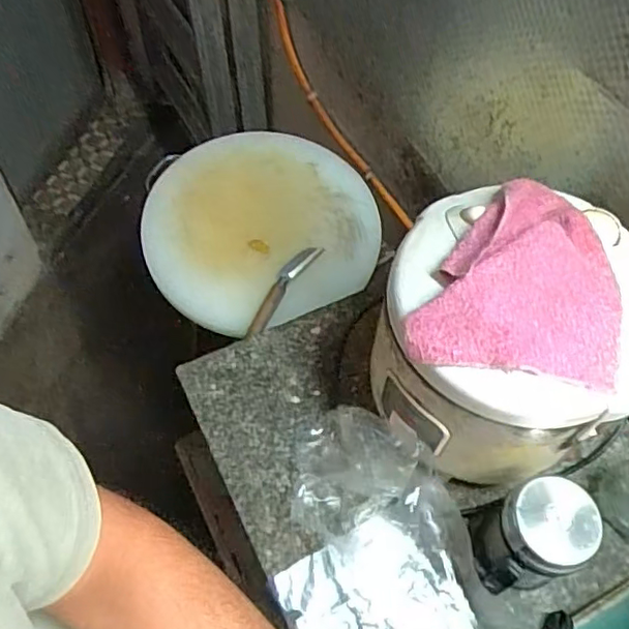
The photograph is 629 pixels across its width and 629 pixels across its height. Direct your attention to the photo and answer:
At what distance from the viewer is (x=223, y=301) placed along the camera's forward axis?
0.96 m

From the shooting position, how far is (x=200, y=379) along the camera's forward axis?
78.3 centimetres

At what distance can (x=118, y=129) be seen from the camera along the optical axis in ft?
6.57

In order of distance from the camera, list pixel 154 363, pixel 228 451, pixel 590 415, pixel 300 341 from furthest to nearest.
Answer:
pixel 154 363 > pixel 300 341 > pixel 228 451 > pixel 590 415

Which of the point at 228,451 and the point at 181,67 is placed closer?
the point at 228,451

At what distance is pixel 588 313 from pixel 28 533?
0.45 metres

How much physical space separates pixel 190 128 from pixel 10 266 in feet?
2.19

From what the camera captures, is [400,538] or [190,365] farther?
[190,365]

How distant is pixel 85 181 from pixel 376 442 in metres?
1.56

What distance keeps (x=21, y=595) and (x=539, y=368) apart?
0.41 m

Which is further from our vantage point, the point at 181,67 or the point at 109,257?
the point at 109,257

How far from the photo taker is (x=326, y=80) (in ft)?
4.05

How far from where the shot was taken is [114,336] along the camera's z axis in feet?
6.13

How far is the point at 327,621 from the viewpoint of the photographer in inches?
25.28

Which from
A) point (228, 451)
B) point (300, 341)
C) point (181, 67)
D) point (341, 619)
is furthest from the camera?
point (181, 67)

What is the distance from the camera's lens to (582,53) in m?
0.67

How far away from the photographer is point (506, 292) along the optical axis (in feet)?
1.76

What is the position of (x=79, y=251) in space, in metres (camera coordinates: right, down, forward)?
(-0.699, -0.186, 1.875)

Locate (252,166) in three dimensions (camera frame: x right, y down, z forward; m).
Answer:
(-0.101, -0.245, 1.040)

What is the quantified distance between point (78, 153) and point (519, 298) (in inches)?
68.53

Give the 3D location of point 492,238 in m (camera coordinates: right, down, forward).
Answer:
(0.157, -0.067, 0.557)

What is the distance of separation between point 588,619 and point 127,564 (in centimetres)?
49.2

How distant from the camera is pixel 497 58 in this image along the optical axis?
2.544ft
